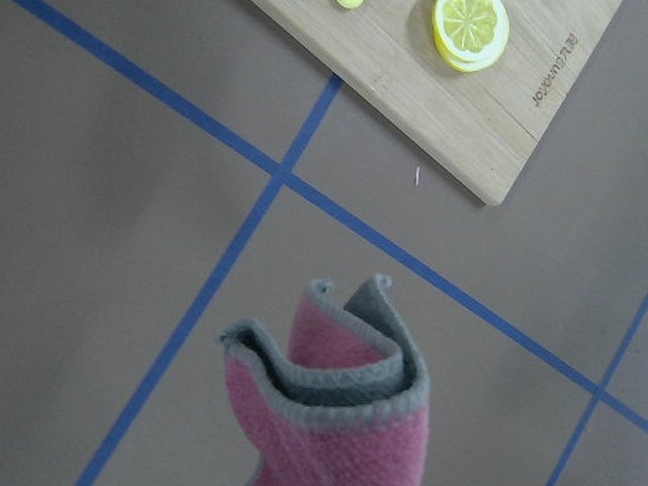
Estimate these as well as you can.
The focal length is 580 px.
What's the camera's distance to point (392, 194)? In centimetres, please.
44 centimetres
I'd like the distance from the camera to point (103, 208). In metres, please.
0.36 metres
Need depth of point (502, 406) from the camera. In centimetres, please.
51 centimetres
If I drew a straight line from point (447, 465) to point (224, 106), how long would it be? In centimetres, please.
35 centimetres
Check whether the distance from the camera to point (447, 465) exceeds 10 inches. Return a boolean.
true
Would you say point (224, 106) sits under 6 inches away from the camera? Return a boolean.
false
